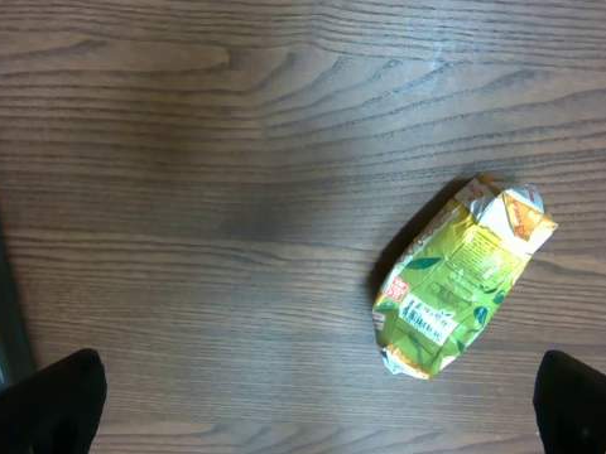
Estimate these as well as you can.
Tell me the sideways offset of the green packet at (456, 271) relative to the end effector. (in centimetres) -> right: 8.5 cm
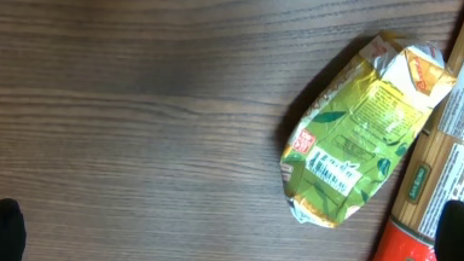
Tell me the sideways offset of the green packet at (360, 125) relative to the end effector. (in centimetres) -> right: 8.5 cm
